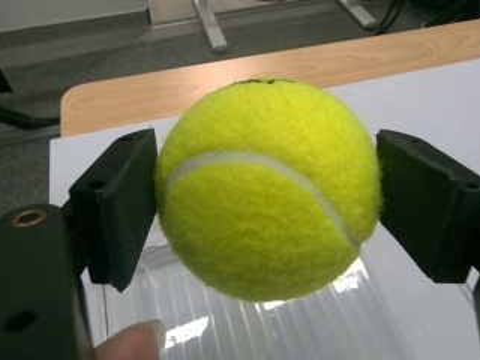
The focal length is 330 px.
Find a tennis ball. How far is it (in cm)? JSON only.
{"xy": [267, 174], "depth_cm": 6.6}
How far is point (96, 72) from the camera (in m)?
1.385
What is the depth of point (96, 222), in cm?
7.2
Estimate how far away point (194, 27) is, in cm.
162.2
